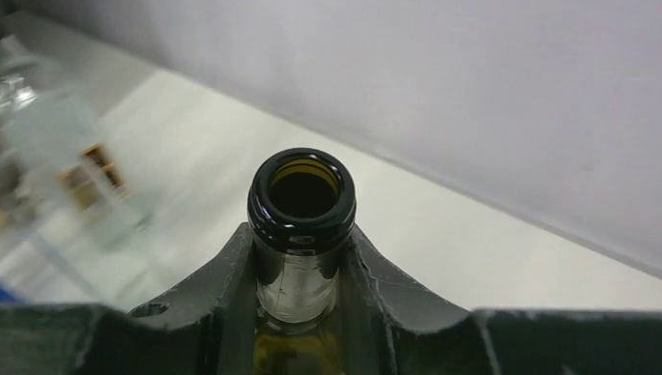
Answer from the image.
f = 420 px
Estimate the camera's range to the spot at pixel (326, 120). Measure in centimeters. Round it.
The depth is 53 cm.
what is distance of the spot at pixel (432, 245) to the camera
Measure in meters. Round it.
About 0.43 m.
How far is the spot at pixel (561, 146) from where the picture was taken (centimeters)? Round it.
39 cm from the camera.
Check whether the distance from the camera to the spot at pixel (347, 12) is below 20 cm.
No
